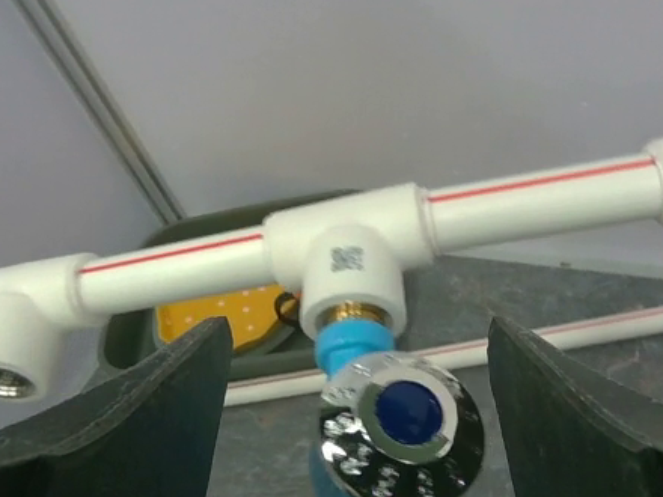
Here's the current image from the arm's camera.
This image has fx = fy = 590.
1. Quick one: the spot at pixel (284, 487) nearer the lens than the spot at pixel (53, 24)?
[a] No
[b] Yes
b
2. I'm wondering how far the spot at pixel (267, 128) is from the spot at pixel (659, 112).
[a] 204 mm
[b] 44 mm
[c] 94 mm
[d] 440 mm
d
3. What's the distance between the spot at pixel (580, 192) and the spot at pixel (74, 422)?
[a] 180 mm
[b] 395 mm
a
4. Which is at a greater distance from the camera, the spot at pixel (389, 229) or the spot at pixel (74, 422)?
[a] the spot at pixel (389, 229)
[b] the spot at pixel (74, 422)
a
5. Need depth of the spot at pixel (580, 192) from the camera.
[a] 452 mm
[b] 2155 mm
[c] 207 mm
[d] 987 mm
c
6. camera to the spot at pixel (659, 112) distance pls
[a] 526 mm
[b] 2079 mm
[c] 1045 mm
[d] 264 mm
a
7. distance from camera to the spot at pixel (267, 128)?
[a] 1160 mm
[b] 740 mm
b
